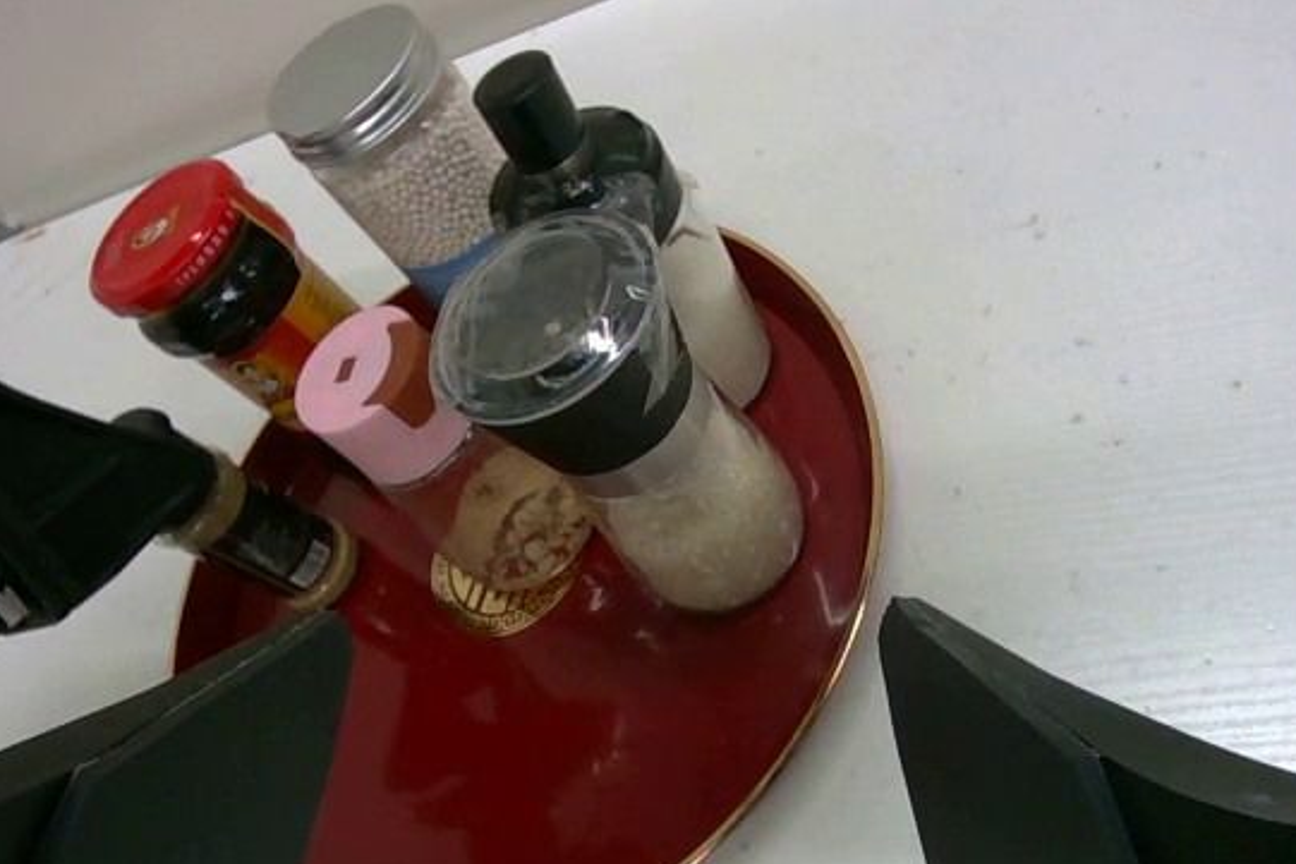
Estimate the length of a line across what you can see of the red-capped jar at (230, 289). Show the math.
True span ≈ 6.0 cm
Edge pixels: (182, 354), (283, 220)
Apparent span = sqrt((283 - 182)^2 + (354 - 220)^2) = 168 px
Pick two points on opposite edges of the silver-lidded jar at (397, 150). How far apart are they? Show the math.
True span ≈ 5.6 cm
Edge pixels: (340, 204), (466, 86)
Apparent span = sqrt((466 - 340)^2 + (204 - 86)^2) = 173 px
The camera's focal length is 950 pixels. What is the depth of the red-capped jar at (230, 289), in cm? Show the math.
Distance from the camera = focal length * true span / apparent span = 950 * 6.0 / 168 = 33.9 cm
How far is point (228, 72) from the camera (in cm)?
64.0
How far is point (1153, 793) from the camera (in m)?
0.072
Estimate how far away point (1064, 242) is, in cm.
33.3
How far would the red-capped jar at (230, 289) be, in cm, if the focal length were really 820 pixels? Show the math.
Distance from the camera = focal length * true span / apparent span = 820 * 6.0 / 168 = 29.3 cm
